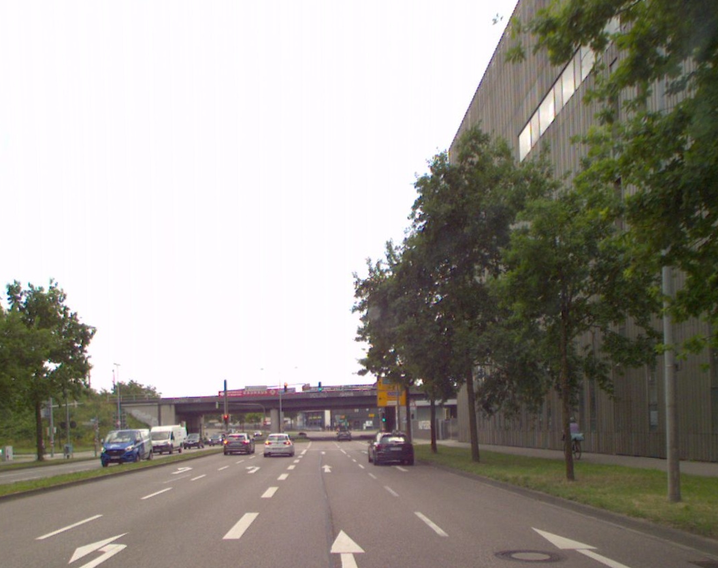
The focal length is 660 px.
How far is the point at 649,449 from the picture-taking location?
26.1 metres

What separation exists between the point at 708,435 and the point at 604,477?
8015 millimetres

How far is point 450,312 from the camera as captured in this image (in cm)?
2976

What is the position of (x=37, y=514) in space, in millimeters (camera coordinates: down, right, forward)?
(4274, -6184, 11672)

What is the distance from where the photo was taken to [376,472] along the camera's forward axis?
76.8 feet

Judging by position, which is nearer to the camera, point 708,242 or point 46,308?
point 708,242

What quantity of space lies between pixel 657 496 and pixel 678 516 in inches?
109

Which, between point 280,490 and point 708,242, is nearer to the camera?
point 708,242

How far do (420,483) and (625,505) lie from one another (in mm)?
8498

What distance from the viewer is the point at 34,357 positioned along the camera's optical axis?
36.6 m

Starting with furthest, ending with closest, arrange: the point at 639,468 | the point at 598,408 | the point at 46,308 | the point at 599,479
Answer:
the point at 46,308, the point at 598,408, the point at 639,468, the point at 599,479

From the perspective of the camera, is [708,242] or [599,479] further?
[599,479]

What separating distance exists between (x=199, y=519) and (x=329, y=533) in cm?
283

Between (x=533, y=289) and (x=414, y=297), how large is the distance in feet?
35.3

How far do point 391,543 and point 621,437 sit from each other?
75.8 ft

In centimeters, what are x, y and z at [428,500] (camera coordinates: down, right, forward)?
(460, 151, 1382)

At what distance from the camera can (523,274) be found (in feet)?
52.9

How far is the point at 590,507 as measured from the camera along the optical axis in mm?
11455

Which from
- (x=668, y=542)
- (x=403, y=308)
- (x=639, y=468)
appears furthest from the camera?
(x=403, y=308)

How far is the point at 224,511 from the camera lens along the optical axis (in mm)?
12042

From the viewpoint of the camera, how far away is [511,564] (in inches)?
277

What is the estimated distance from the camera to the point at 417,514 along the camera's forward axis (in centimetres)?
1150

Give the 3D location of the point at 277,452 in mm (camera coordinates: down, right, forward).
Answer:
(9967, -4964, 38481)
